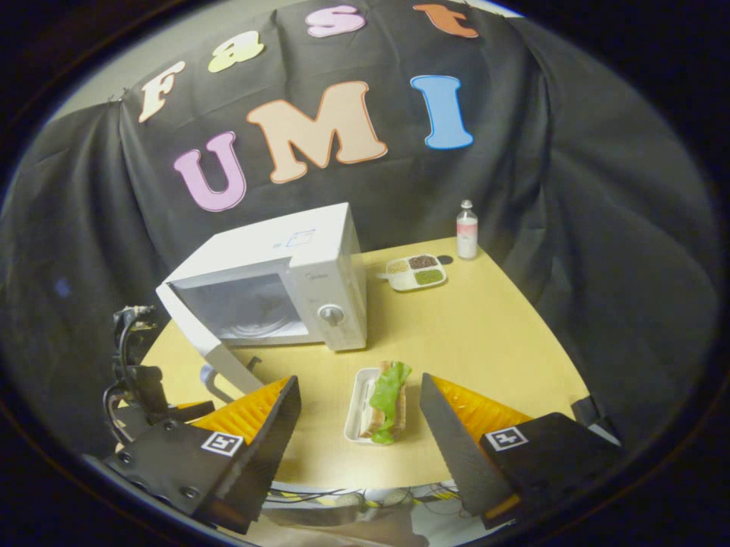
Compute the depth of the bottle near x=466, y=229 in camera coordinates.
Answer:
roughly 630 mm
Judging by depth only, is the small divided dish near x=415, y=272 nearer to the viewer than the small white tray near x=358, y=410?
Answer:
no
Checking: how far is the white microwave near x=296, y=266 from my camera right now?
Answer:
roughly 361 mm
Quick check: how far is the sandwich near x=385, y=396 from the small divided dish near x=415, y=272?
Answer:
roughly 451 mm
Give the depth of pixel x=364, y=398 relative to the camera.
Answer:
roughly 368 mm
